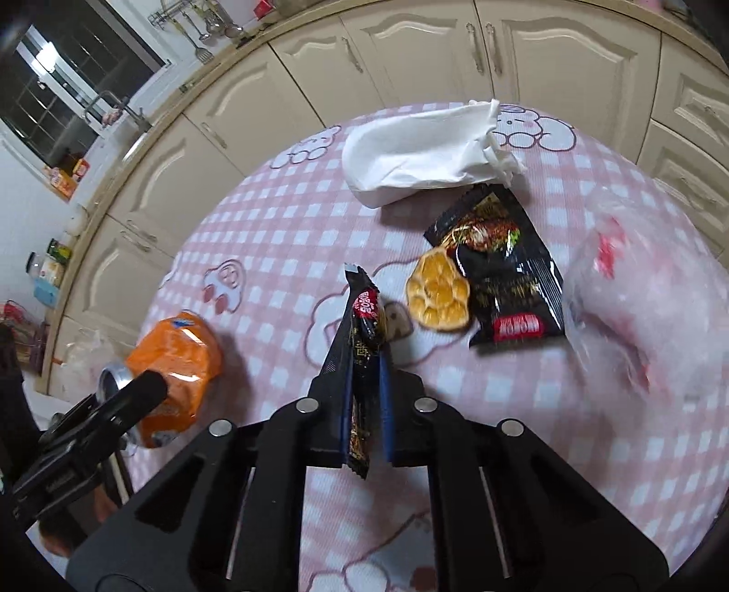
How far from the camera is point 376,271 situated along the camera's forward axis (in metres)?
0.16

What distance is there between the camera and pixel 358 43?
61.1 centimetres

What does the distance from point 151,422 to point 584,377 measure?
0.22m

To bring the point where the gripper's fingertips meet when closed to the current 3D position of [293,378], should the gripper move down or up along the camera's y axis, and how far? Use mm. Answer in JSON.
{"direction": "down", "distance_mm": 21}

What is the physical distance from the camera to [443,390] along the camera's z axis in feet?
0.40

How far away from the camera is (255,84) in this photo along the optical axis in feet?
2.68

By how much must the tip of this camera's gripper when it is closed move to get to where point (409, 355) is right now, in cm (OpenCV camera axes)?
(2.0, 0.0, 0.6)

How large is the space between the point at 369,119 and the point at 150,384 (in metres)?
0.27

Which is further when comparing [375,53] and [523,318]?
[375,53]

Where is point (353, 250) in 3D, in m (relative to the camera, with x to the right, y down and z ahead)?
(-0.008, -0.019, 0.176)

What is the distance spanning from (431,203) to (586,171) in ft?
0.36

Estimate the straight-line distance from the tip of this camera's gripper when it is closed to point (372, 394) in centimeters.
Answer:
1.9

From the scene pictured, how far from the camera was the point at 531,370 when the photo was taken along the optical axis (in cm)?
10.8

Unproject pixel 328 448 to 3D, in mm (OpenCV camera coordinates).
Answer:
(-10, 46, 67)

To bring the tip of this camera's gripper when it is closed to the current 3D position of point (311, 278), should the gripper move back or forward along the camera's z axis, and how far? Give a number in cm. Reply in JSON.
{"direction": "forward", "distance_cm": 5.1}

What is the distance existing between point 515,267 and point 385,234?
0.08 m

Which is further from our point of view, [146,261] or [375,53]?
[146,261]

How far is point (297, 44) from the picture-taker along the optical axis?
27.90 inches

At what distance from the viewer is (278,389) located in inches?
6.14

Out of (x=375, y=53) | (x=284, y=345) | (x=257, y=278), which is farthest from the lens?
(x=375, y=53)

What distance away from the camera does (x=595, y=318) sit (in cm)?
8.0

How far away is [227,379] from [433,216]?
177 mm

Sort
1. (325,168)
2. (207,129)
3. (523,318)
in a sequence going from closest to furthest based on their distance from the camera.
(523,318) < (325,168) < (207,129)

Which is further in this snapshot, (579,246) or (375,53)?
(375,53)

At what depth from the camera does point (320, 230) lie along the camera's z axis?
0.20 metres

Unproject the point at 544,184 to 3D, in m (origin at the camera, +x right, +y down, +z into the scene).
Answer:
(0.109, -0.059, 0.140)

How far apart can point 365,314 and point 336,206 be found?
11.1cm
